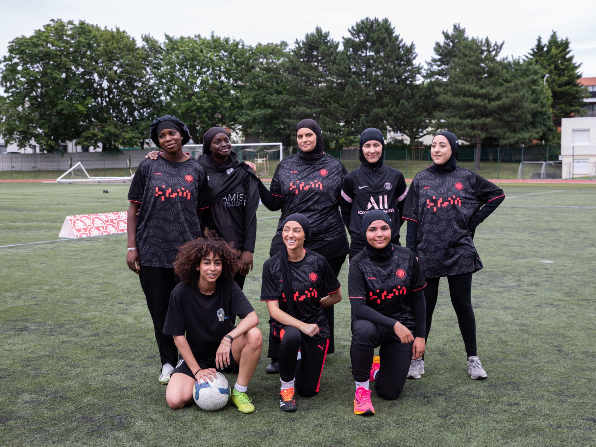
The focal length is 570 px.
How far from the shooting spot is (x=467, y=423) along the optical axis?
3.31m

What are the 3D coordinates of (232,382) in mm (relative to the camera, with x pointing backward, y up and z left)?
(-4032, -1124, 466)

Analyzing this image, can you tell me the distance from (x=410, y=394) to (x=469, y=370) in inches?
22.0

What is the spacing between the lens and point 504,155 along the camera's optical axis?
139 feet

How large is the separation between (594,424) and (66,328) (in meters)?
4.35

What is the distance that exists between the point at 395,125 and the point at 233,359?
4444 centimetres

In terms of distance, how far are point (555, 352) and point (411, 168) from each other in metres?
39.9

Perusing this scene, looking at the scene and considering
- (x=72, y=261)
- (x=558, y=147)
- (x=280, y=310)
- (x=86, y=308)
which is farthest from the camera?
(x=558, y=147)

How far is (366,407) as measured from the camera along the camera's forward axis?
3460mm

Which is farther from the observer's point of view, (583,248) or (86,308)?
(583,248)

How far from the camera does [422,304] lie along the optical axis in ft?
12.6

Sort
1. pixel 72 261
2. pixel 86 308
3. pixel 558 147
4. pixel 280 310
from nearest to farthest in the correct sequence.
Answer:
pixel 280 310 → pixel 86 308 → pixel 72 261 → pixel 558 147

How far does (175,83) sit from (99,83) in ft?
22.4

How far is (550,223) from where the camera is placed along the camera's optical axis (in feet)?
44.0

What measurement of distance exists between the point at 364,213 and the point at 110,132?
49.5 m

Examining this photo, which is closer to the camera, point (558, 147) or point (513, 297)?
point (513, 297)

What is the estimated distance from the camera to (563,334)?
5051 mm

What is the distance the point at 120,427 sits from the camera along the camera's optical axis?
3.29 m

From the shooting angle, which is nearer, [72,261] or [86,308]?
[86,308]

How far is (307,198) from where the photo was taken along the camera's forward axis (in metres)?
4.34

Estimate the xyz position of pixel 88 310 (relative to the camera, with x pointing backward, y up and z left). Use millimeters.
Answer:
(-5918, -903, 2165)

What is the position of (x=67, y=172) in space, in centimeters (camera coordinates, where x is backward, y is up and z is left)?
(-3749, 332, 1512)

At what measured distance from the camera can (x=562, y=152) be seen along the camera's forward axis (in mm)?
48274
